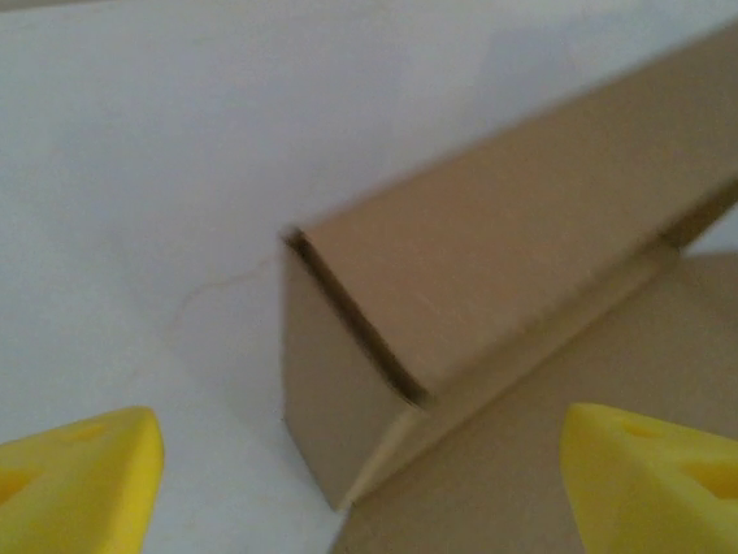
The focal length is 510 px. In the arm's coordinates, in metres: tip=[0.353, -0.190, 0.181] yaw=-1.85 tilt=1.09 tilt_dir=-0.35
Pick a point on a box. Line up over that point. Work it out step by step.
Box: pixel (433, 293)
Where the gripper would land: (313, 538)
Error right in the picture: about 0.018 m
Error up in the picture: about 0.033 m
Picture right, in the arm's axes = (cos(yaw), sin(yaw)) = (cos(-1.85), sin(-1.85)) = (-0.276, -0.961)
Picture up, in the arm's axes = (-sin(yaw), cos(yaw)) = (0.961, -0.276)
Move = error right * picture right + error up * picture up = 0.018 * (-0.276, -0.961) + 0.033 * (0.961, -0.276) = (0.027, -0.026) m
Target = tip + move = (0.353, -0.190) + (0.027, -0.026) = (0.380, -0.216) m
Length of the move = sqrt(0.027^2 + (-0.026)^2) = 0.037 m
Lined up to begin with (within 0.02 m)? 0.037 >= 0.02, so no
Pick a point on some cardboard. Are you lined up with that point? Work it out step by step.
Cardboard: pixel (678, 353)
Where the gripper would land: (313, 538)
Error right in the picture: about 0.208 m
Error up in the picture: about 0.094 m
Picture right, in the arm's axes = (cos(yaw), sin(yaw)) = (cos(-1.85), sin(-1.85)) = (-0.276, -0.961)
Picture up, in the arm's axes = (-sin(yaw), cos(yaw)) = (0.961, -0.276)
Move = error right * picture right + error up * picture up = 0.208 * (-0.276, -0.961) + 0.094 * (0.961, -0.276) = (0.033, -0.226) m
Target = tip + move = (0.353, -0.190) + (0.033, -0.226) = (0.386, -0.416) m
Length of the move = sqrt(0.033^2 + (-0.226)^2) = 0.228 m
Lined up (within 0.02 m)? 0.228 >= 0.02, so no
